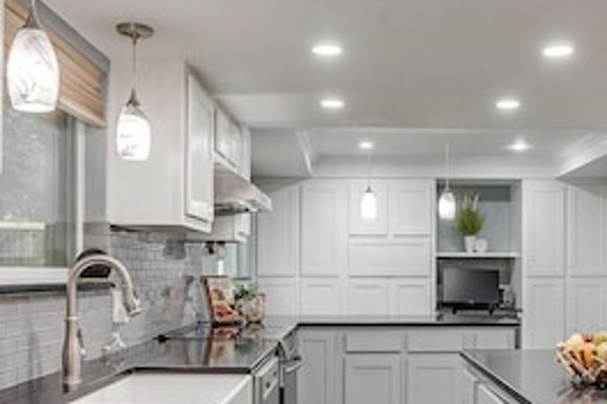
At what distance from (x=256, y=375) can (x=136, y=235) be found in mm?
1197

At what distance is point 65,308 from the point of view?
8.83ft

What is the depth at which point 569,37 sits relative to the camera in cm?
300

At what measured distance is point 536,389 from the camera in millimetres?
2145

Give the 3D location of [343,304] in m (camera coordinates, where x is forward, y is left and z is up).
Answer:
(7.45, -0.42, -1.05)

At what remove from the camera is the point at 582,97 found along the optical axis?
4025 millimetres

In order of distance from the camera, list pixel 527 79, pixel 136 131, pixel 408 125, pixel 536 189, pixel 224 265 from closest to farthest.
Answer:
1. pixel 136 131
2. pixel 527 79
3. pixel 408 125
4. pixel 224 265
5. pixel 536 189

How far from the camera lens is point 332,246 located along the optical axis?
296 inches

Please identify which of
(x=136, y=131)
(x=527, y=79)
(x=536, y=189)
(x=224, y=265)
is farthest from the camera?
(x=536, y=189)

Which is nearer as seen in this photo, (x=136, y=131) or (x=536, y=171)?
(x=136, y=131)

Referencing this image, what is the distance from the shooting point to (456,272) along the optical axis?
7.63 m

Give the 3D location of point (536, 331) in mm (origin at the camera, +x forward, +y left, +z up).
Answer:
(7248, -2367, -1317)

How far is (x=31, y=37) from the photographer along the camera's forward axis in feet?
5.70

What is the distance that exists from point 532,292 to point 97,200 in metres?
5.26

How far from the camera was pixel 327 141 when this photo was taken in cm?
676

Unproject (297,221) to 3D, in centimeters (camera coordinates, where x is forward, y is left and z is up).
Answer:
(755, 4, -22)

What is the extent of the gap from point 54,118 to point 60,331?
86 centimetres

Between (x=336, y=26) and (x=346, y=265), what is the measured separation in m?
4.74

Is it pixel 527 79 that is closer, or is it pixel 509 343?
pixel 527 79

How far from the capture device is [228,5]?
2.74 metres

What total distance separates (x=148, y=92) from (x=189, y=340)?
3.94ft

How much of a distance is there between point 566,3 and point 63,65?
1824mm

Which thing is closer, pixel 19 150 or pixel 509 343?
pixel 19 150
